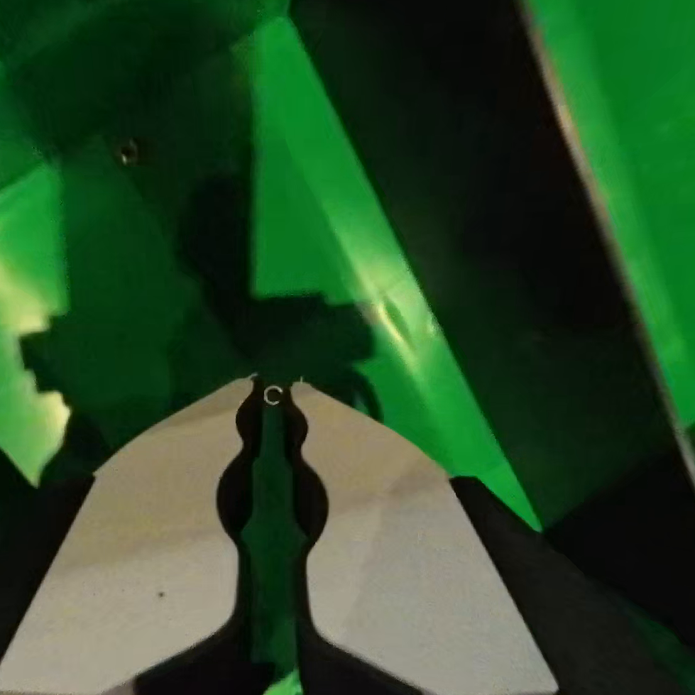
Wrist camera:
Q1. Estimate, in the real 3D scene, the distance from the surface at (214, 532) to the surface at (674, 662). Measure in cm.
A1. Somewhere around 14.2cm.

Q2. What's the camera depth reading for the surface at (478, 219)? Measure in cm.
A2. Approximately 13.2cm.

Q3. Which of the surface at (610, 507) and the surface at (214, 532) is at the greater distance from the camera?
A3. The surface at (610, 507), I'd say.

